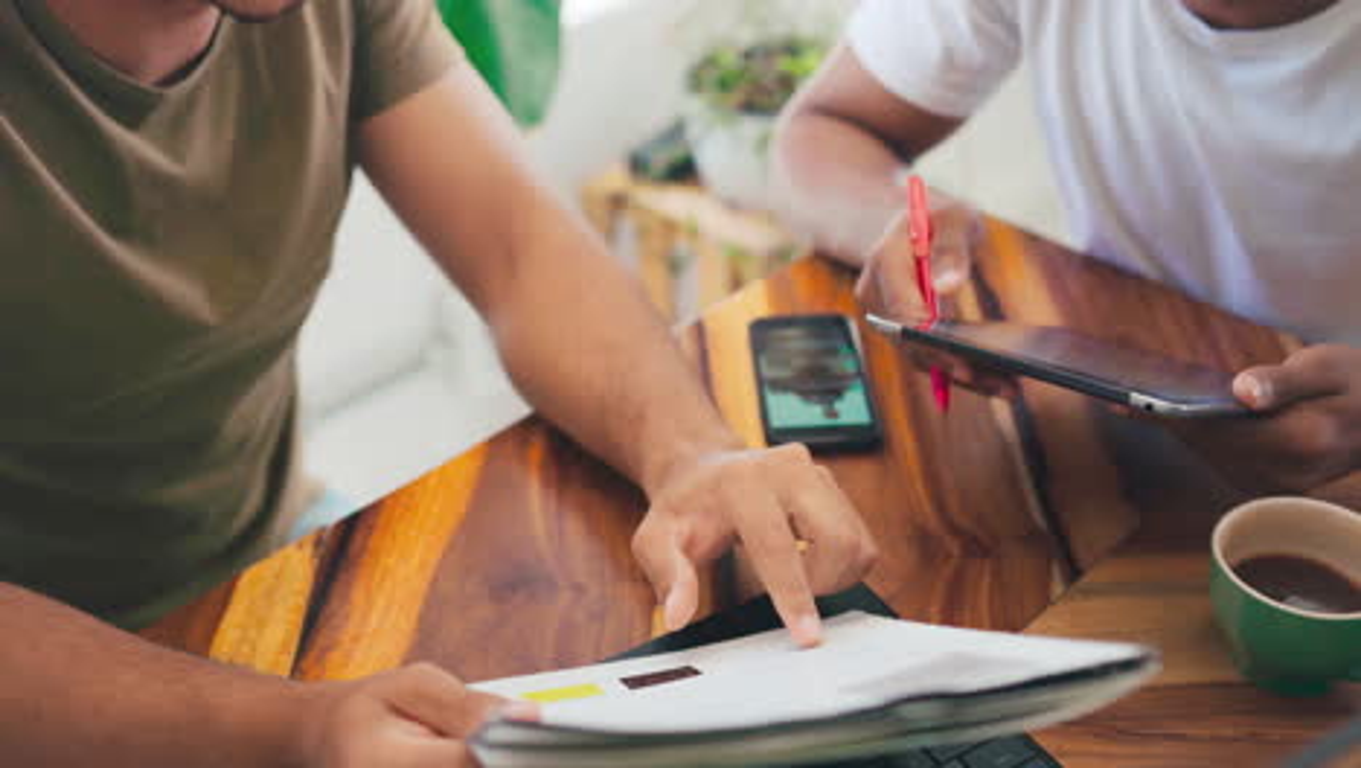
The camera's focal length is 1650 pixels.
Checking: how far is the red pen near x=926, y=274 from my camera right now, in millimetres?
960

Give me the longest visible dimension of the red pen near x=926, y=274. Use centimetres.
13.5

